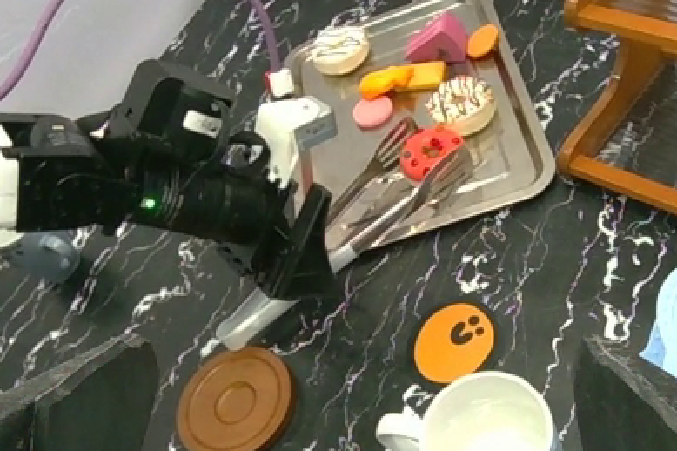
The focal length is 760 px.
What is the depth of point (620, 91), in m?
0.698
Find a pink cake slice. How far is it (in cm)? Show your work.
Location: (441, 44)
Endpoints: (411, 38), (467, 38)
Apparent size = 467 − 411 = 56 px
Real size ≈ 6.1 cm
Depth = focal length × real size / apparent size = 760 × 6.1 / 56 = 82.8 cm
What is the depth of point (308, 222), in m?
0.602
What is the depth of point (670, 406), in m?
0.102
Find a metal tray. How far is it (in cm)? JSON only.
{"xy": [512, 150], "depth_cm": 73.9}
